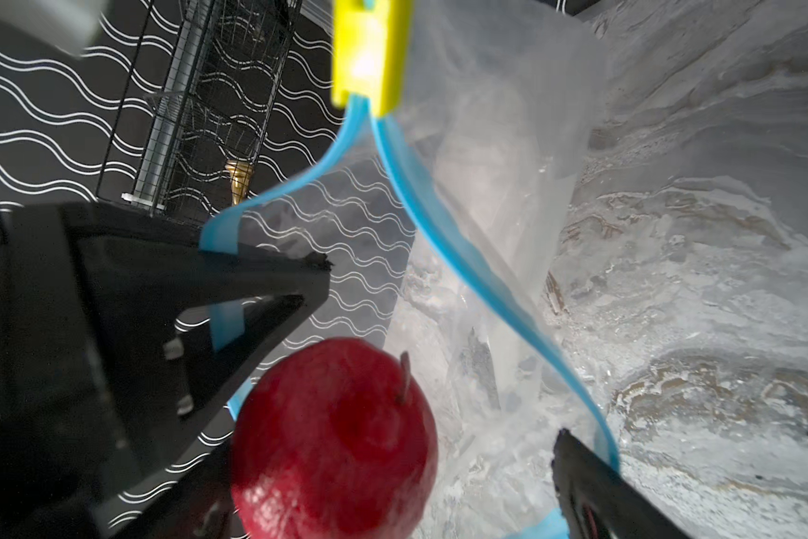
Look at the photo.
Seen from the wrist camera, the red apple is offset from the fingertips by 0.015 m to the left.
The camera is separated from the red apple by 0.079 m.
